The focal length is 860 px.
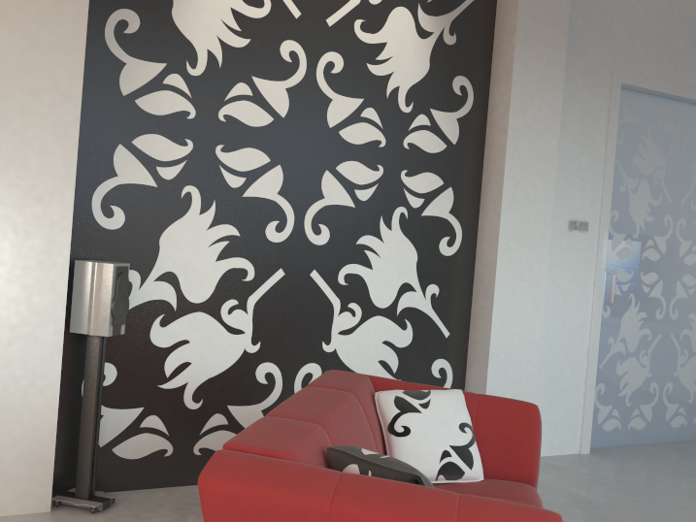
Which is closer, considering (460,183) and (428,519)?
(428,519)

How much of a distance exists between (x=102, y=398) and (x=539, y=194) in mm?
2725

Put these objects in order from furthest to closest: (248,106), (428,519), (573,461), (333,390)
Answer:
(573,461) → (248,106) → (333,390) → (428,519)

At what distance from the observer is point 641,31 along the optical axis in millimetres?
5728

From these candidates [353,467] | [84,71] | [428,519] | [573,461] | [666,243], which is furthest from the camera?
[666,243]

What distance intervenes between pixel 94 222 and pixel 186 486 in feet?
4.58

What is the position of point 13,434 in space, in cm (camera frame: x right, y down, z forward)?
(-144, 74, 373)

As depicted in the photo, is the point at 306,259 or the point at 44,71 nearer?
the point at 44,71

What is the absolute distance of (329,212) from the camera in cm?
465

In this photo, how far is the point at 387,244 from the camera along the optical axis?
191 inches

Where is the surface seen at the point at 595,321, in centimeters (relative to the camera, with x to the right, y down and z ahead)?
(164, 40, 567)

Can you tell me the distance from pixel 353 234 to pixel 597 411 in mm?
2357

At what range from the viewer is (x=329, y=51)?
4584mm

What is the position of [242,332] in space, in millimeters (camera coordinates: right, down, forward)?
(-544, 367, 4444)

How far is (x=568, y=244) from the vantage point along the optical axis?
18.1 ft

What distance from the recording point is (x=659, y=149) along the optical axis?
19.8 feet

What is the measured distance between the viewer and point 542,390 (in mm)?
5500

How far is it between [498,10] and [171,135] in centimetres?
217

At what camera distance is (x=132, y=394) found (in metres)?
4.18

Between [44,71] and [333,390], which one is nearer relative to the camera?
[333,390]

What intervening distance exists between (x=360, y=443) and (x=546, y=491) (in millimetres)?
2111

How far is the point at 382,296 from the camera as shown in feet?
15.9

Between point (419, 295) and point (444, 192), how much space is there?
0.62 metres
